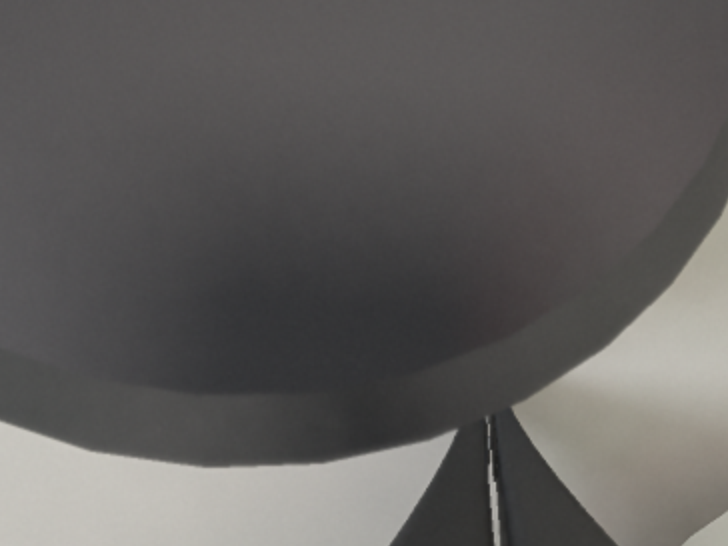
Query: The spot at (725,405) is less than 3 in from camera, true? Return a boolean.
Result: false
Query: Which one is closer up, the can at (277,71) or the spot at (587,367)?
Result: the can at (277,71)
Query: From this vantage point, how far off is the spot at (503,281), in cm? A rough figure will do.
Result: 3 cm
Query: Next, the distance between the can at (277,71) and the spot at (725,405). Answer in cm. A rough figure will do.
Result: 16 cm
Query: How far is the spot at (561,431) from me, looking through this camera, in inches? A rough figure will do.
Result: 6 in
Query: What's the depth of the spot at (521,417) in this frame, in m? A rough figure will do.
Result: 0.15 m
